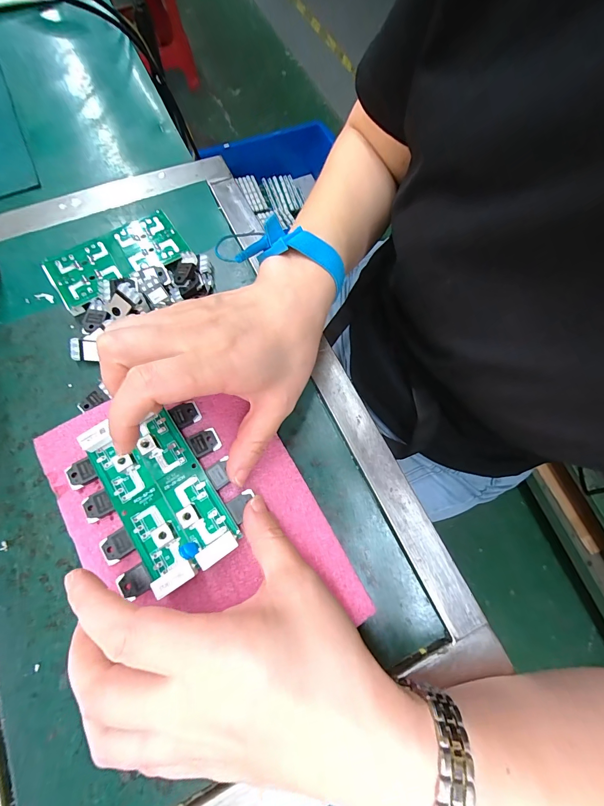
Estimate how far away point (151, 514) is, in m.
0.20
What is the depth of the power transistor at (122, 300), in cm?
24.8
